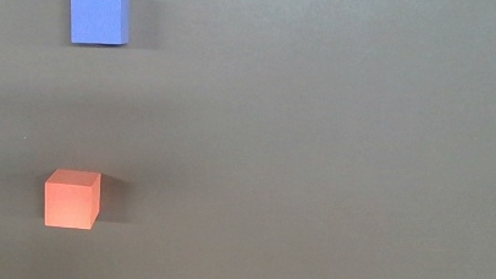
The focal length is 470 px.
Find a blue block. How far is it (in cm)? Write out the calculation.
Position in the image: (99, 11)
Opposite edges: (71, 17), (128, 18)
Apparent span = sqrt((128 - 71)**2 + (18 - 17)**2) = 57 px
Actual span ~ 6.6 cm
Depth = focal length * actual span / apparent span = 470 * 6.6 / 57 = 54.4 cm
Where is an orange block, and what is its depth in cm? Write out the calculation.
Position in the image: (72, 191)
Opposite edges: (70, 226), (74, 170)
Apparent span = sqrt((74 - 70)**2 + (226 - 170)**2) = 56 px
Actual span ~ 7.7 cm
Depth = focal length * actual span / apparent span = 470 * 7.7 / 56 = 64.6 cm
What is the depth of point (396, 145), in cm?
63.6
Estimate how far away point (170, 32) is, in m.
0.62
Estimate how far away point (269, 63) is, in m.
0.62
